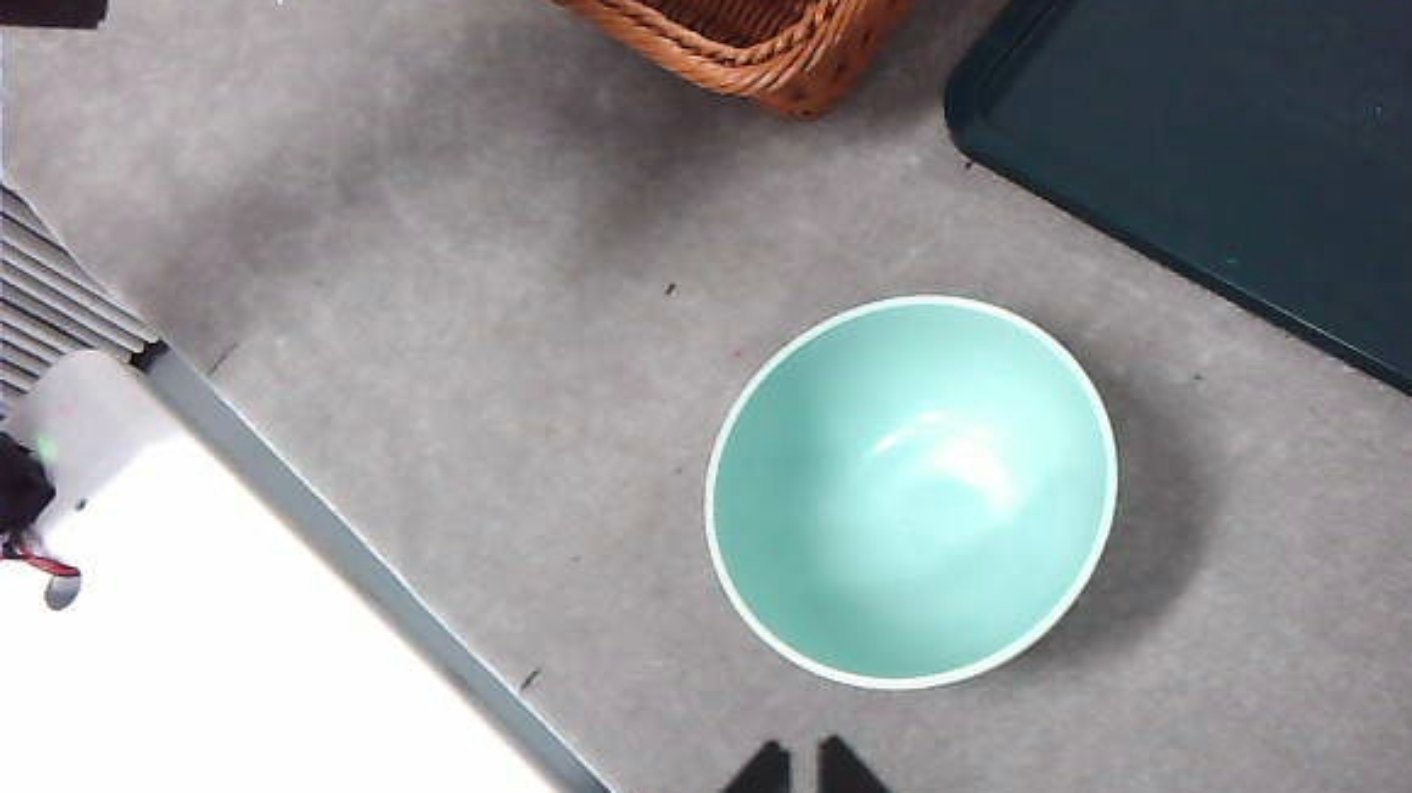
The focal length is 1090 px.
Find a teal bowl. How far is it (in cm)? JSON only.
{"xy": [911, 490], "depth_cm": 37.1}
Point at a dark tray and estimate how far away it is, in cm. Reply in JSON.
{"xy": [1310, 115], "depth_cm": 37.0}
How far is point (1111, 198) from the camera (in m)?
0.381
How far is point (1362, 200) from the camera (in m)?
0.356
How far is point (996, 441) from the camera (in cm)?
35.7
